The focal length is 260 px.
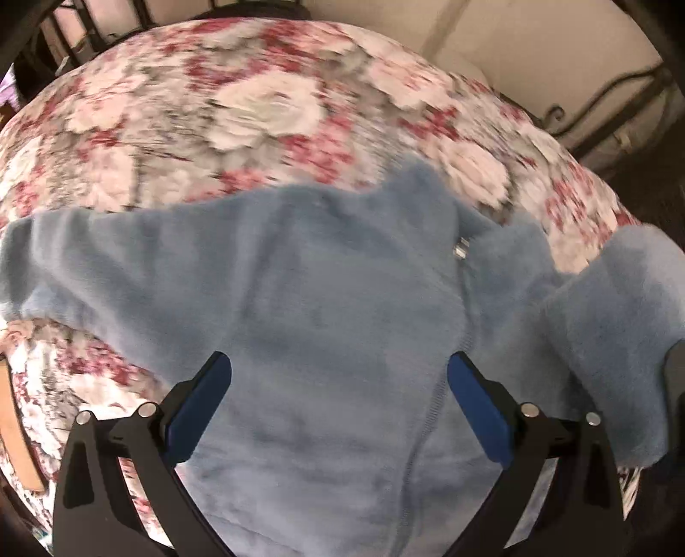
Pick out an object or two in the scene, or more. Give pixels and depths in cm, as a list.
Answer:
- small light-blue fleece zip jacket (326, 291): 22.1 cm

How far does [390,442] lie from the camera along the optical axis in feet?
0.71

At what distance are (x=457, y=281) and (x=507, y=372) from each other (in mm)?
116

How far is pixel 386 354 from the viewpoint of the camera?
8.92 inches

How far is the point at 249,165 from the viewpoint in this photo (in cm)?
21.7

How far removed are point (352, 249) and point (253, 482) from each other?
251 mm

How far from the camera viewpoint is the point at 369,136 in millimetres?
232

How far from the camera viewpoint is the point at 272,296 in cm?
20.9

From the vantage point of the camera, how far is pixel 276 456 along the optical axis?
0.20 m

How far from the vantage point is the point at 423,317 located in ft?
0.79

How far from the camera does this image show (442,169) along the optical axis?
0.811 ft

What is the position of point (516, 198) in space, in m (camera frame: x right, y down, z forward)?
(0.224, -0.105, 0.265)

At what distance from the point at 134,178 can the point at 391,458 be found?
15.29 inches

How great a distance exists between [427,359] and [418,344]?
0.060 ft

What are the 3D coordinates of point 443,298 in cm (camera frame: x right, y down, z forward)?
(10.4, 1.7, 24.7)
